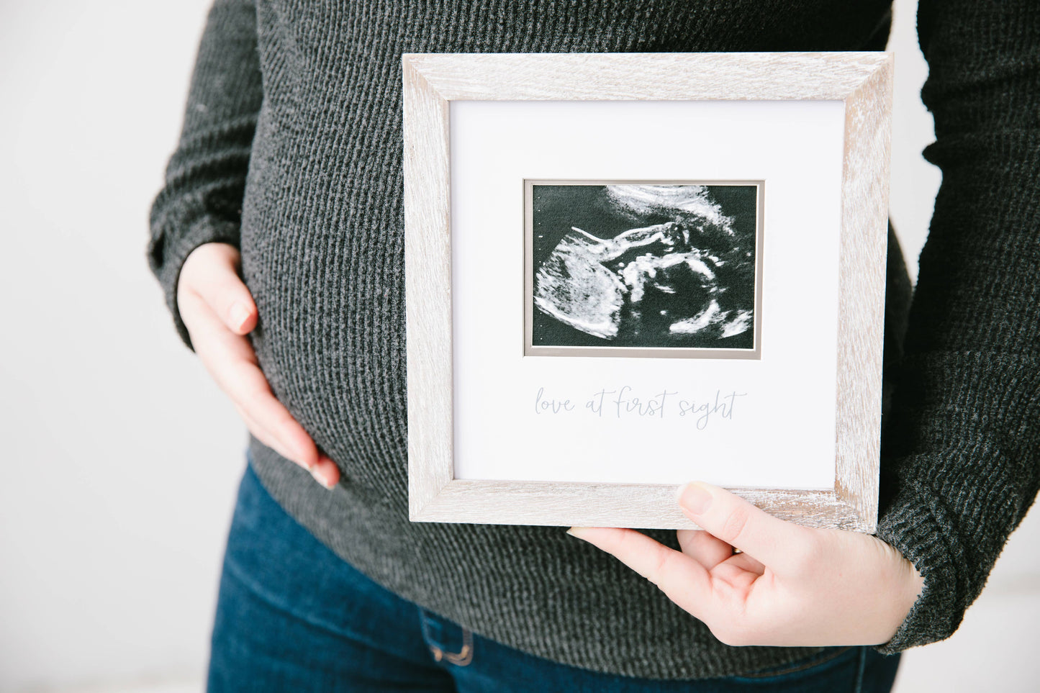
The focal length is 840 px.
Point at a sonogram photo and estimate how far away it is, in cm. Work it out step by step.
Position in the image: (643, 264)
Edges: (528, 264), (755, 266)
Size in pixels = √((755 - 528)² + (266 - 264)²) = 227 px
Real size ≈ 10.1 cm
Distance from the camera = focal length × real size / size in pixels = 840 × 10.1 / 227 = 37.4 cm
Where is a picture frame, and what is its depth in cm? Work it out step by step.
Position in the image: (638, 277)
Edges: (410, 347), (884, 219)
Size in pixels = √((884 - 410)² + (347 - 219)²) = 491 px
Real size ≈ 21.9 cm
Distance from the camera = focal length × real size / size in pixels = 840 × 21.9 / 491 = 37.5 cm
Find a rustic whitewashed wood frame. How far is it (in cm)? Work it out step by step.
Position in the image: (644, 85)
Edges: (411, 347), (885, 189)
Size in pixels = √((885 - 411)² + (347 - 189)²) = 500 px
Real size ≈ 21.8 cm
Distance from the camera = focal length × real size / size in pixels = 840 × 21.8 / 500 = 36.6 cm
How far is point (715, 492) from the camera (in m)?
0.37
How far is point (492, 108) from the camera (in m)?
0.37
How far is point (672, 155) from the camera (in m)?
0.36
